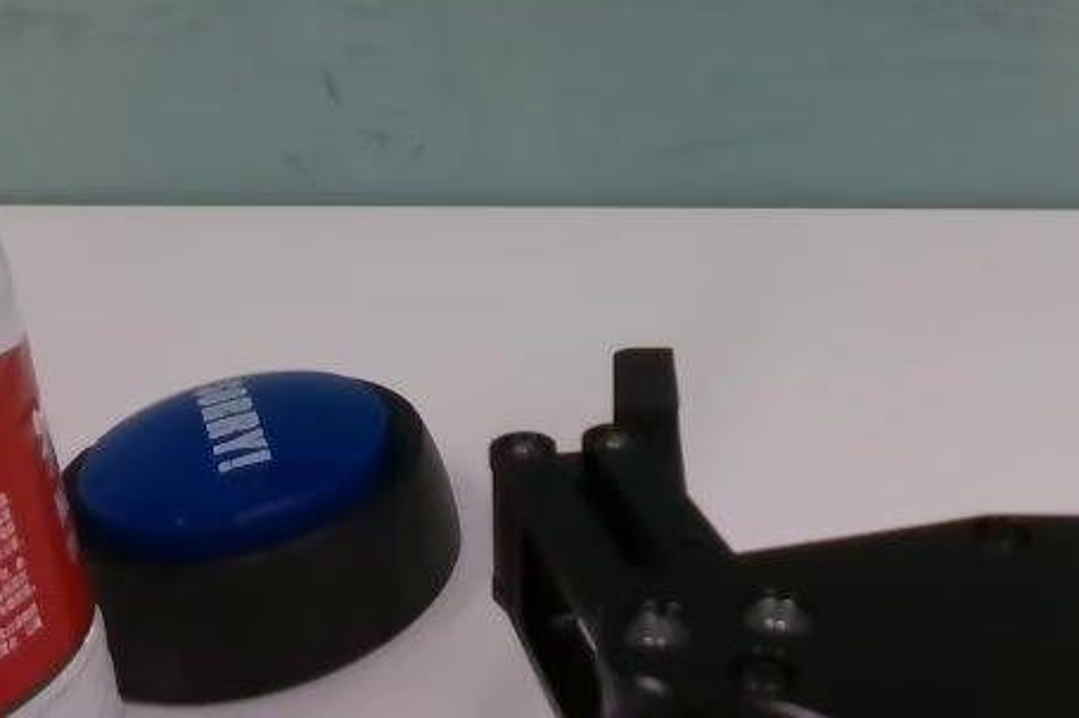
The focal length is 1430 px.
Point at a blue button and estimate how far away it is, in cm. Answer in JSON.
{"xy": [231, 468], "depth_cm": 28.7}
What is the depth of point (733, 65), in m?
0.490
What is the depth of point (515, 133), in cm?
52.2
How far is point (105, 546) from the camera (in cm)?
28.2
